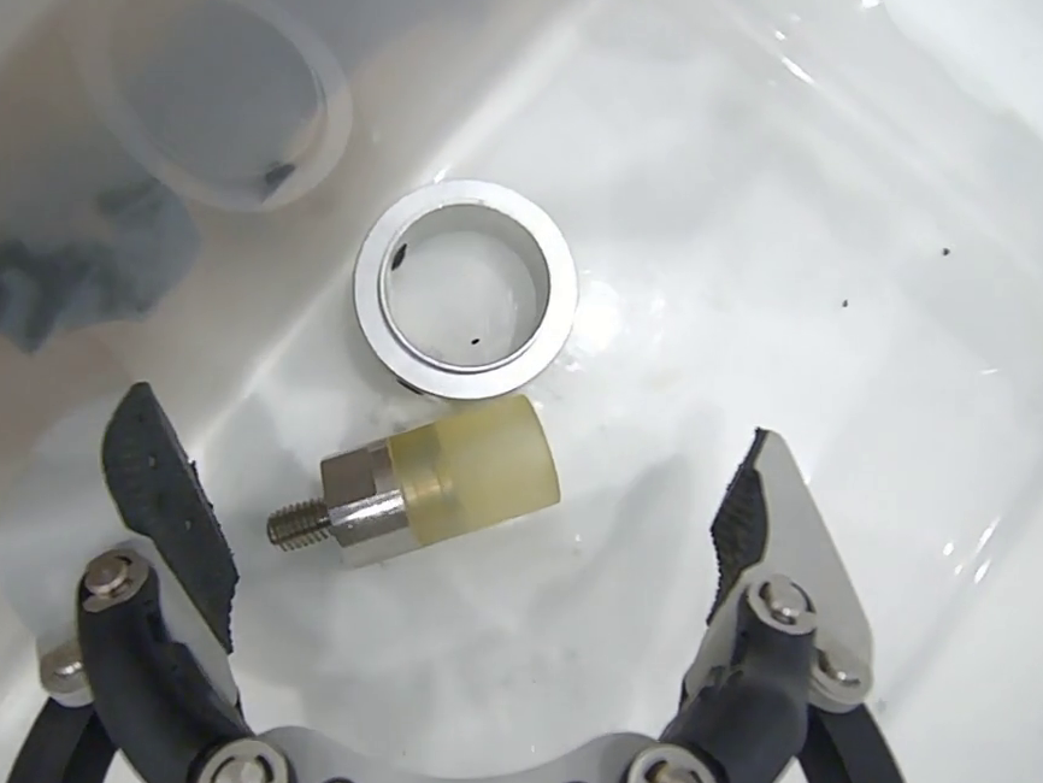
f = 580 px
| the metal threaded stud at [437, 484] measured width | 2.4 cm |
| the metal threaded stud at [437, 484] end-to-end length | 6.7 cm |
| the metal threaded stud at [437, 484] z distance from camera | 11.5 cm |
